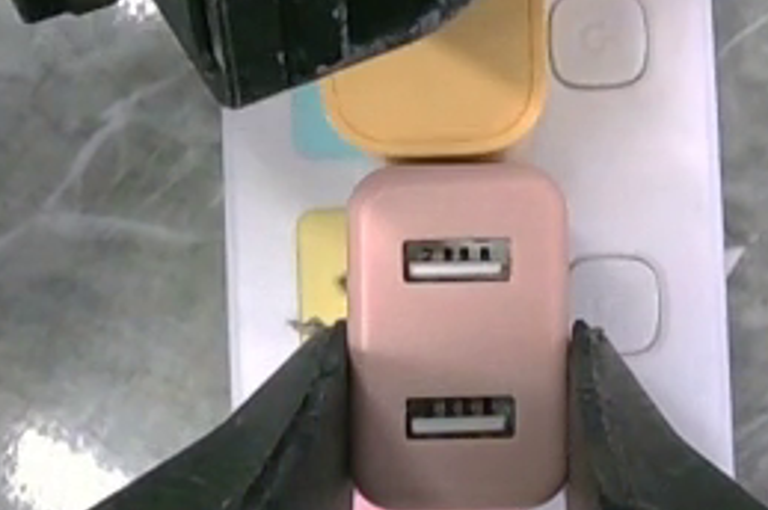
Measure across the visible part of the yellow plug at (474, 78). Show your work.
Physical span ≈ 2.5 cm
Edge pixels: (361, 148), (543, 36)
Apparent span = √((543 - 361)² + (148 - 36)²) = 214 px
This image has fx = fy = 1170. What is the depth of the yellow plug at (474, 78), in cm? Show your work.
Distance = focal length × physical span / apparent span = 1170 × 2.5 / 214 = 13.7 cm
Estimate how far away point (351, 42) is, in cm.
9.4
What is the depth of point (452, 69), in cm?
13.8
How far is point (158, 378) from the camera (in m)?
0.210
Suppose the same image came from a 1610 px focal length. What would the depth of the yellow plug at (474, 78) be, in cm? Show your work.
Distance = focal length × physical span / apparent span = 1610 × 2.5 / 214 = 18.8 cm
